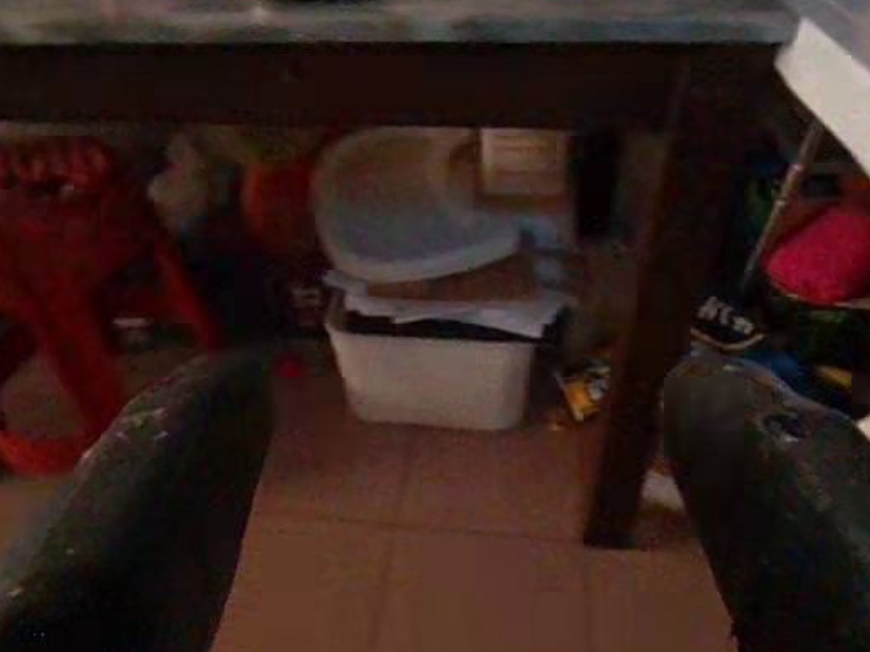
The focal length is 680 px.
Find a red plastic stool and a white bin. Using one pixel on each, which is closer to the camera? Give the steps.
Red plastic stool: pixel (29, 233), depth ~ 83.0 cm
White bin: pixel (401, 379), depth ~ 103.7 cm
Depths: 83.0 < 103.7
Closer to the camera: red plastic stool
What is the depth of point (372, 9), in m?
0.51
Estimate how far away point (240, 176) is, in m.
1.12
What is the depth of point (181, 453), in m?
0.07
